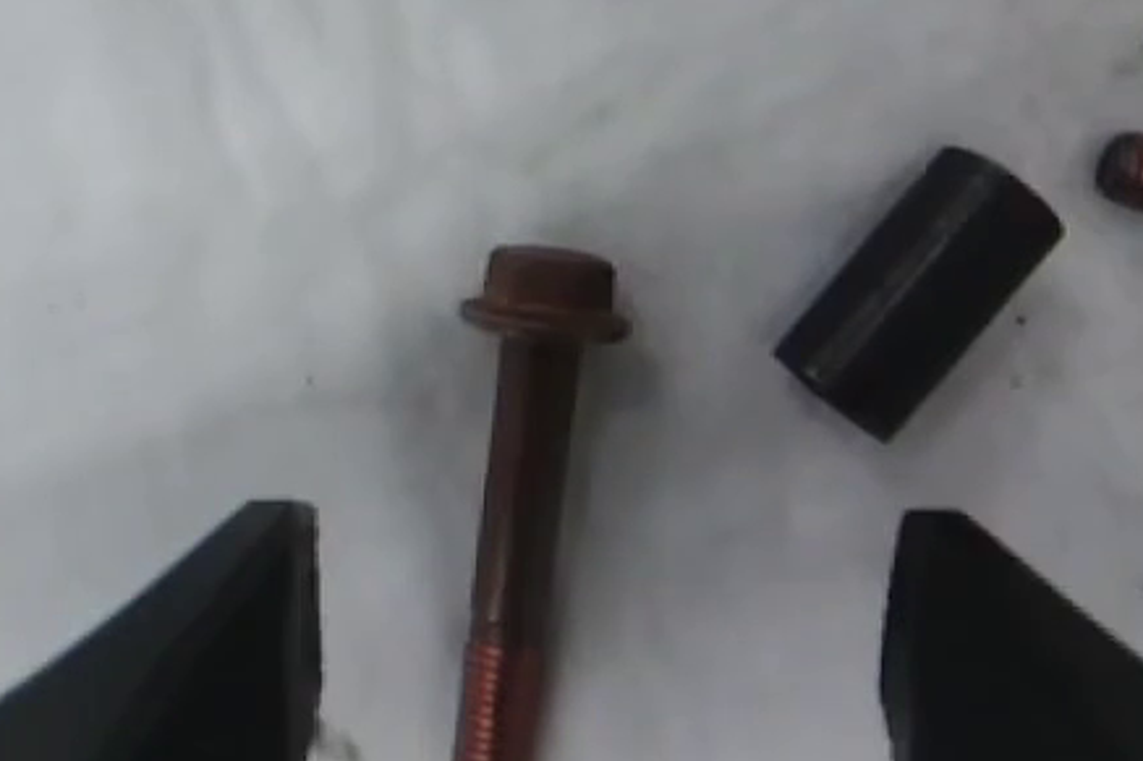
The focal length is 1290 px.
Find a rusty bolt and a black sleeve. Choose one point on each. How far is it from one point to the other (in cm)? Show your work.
Rusty bolt: pixel (529, 568), depth ≈ 15.8 cm
Black sleeve: pixel (919, 291), depth ≈ 15.4 cm
Gap in the image plane ≈ 5.8 cm
Depth gap = 15.8 - 15.4 = 0.4 cm
Distance = √(gap in the image plane² + depth gap²) = √(5.8² + 0.4²) = 5.8 cm
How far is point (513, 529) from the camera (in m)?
0.157
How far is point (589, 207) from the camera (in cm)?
16.5
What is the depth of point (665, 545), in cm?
16.7
